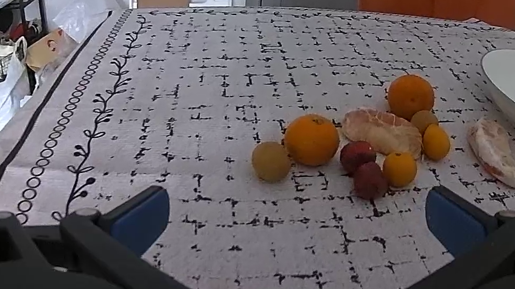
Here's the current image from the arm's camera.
For the small dark red bumpy fruit near (369,181), is its width over 0.99 centimetres?
A. No B. Yes
Answer:
B
Tell me the width of the dull yellow-green round fruit near (270,159) in the real world. Measure in cm.
Answer:
2.5 centimetres
Could you tell me how far apart the small dark red bumpy fruit near (369,181) and the round orange fruit near (310,138) really are?
A. 5.1 centimetres B. 8.7 centimetres
Answer:
A
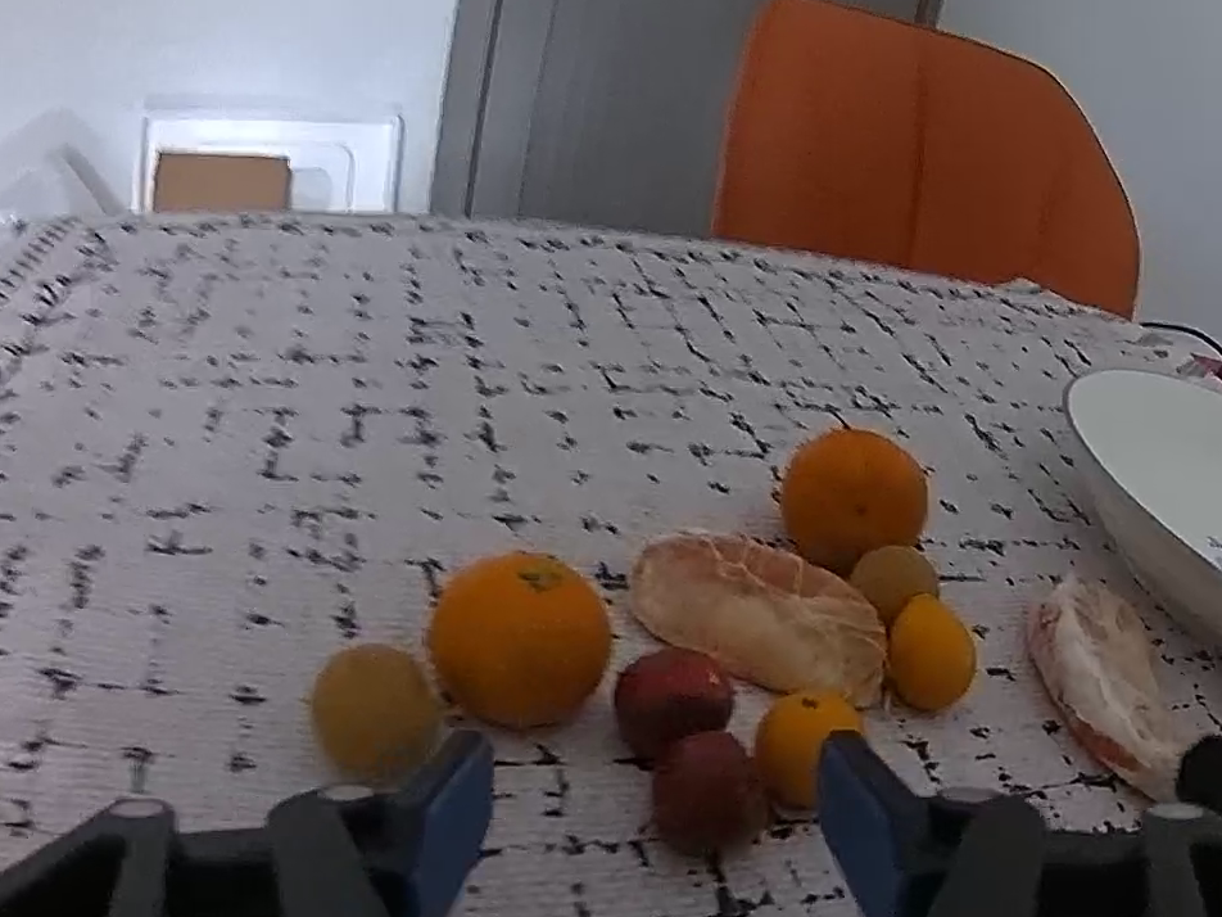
For the round orange fruit near (516,632), is its width over 2 centimetres?
A. No B. Yes
Answer:
B
Could you tell me how far apart the dull yellow-green round fruit near (374,708) and the small dark red bumpy fruit near (709,805) really are?
A. 3.8 centimetres B. 6.8 centimetres
Answer:
B
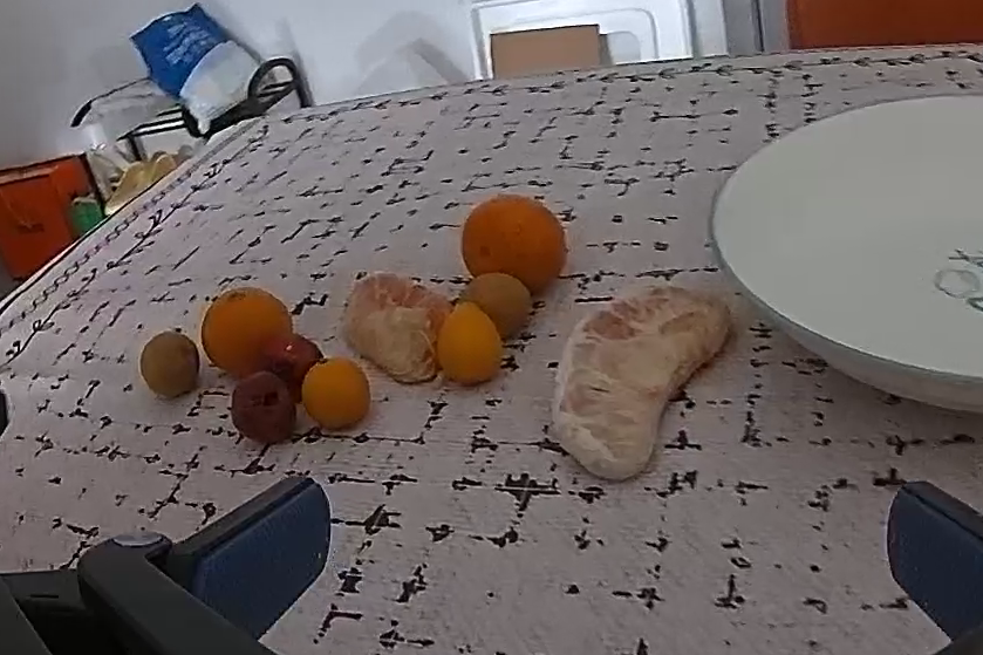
For the peeled pink pomelo segment near (634,352), is its width over 10 centimetres?
A. Yes B. No
Answer:
B
Could you tell me how far apart the white plate near (960,251) and the peeled pink pomelo segment near (634,352) really are?
A. 13.9 centimetres B. 6.4 centimetres C. 64.6 centimetres D. 29.9 centimetres
Answer:
A
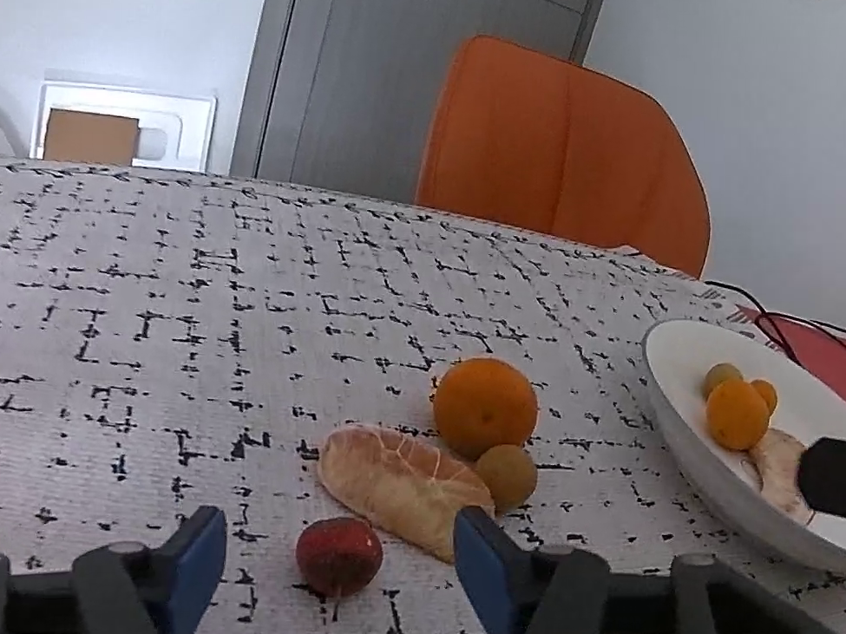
For the small dark red fruit near (337,552), is its width over 4.9 centimetres?
A. Yes B. No
Answer:
B
Could you tell me how far apart the orange near (482,403) and the plate near (679,349) really are?
A. 17.4 centimetres B. 10.1 centimetres C. 5.9 centimetres D. 29.8 centimetres
Answer:
A
